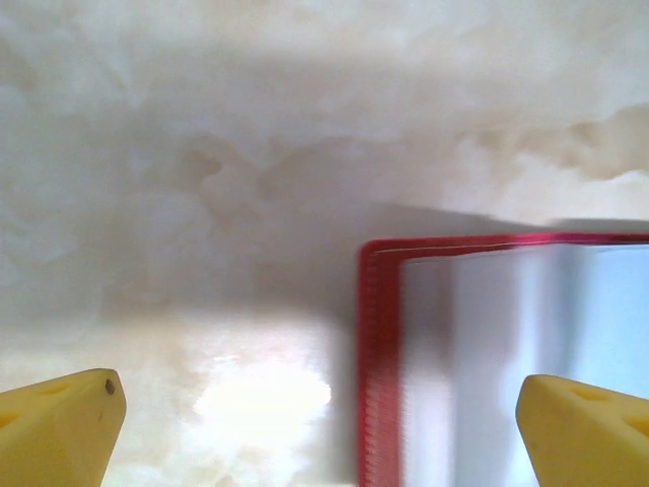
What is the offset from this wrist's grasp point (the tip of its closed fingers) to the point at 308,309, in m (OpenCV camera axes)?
(-0.004, -0.013, 0.040)

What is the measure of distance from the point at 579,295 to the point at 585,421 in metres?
0.090

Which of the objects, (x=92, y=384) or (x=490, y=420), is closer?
(x=92, y=384)

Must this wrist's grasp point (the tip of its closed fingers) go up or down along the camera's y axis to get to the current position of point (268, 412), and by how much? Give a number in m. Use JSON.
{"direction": "down", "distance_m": 0.023}

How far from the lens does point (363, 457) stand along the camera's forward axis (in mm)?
144

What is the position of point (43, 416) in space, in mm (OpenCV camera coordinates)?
(-48, 30, 69)

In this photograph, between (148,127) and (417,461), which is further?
(417,461)

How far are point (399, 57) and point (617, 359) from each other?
0.135 metres

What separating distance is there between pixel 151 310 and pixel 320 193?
66 mm

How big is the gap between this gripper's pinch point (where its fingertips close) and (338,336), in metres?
0.043

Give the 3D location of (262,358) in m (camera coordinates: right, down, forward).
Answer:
(-0.019, 0.037, 0.134)

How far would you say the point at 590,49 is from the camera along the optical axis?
136 mm

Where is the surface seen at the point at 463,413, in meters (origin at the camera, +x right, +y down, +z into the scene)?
(0.054, 0.062, 0.147)

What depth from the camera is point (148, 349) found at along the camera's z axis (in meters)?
0.128

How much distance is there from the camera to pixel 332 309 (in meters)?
0.135

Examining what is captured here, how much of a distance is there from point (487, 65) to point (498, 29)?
12mm

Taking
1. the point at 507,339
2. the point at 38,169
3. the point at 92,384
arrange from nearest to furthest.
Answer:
the point at 92,384 < the point at 38,169 < the point at 507,339

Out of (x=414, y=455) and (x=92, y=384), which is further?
(x=414, y=455)

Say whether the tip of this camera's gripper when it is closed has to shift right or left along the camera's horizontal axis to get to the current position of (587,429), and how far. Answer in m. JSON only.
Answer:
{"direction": "right", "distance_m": 0.049}

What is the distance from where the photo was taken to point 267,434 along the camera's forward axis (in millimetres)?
137

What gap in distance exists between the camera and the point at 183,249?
0.412 ft

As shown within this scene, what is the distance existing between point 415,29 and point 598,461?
123 mm

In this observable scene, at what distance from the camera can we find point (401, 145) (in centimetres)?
13.1

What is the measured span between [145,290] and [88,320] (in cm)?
2.0

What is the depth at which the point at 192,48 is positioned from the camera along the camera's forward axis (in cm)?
11.9

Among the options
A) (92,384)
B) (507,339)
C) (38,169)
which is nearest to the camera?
(92,384)

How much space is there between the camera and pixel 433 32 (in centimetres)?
12.8
